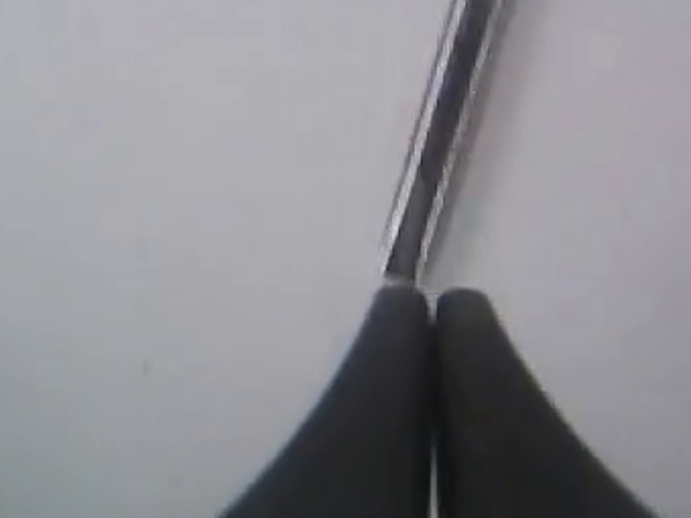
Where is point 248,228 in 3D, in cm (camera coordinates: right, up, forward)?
(-2.3, 0.8, 24.6)

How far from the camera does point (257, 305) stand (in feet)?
0.819

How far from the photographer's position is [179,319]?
25.4 centimetres

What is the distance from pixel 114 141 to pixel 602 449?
0.456ft

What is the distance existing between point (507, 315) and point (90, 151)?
0.108 m

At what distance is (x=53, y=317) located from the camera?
0.260m

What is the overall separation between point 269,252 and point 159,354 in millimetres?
38

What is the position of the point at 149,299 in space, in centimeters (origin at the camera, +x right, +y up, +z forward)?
(-4.8, -1.0, 25.4)

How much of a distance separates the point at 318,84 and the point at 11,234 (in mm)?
86

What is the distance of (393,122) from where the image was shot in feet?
0.768

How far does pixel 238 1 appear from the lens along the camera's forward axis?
23.4 centimetres

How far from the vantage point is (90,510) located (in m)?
0.269

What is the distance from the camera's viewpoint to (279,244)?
24.5 cm

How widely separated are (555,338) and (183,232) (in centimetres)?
9.3

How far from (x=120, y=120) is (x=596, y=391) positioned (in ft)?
0.431

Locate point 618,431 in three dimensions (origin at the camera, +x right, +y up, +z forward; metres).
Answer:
(0.065, -0.041, 0.241)

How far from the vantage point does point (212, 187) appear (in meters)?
0.245

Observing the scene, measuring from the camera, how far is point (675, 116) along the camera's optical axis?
22.2 cm
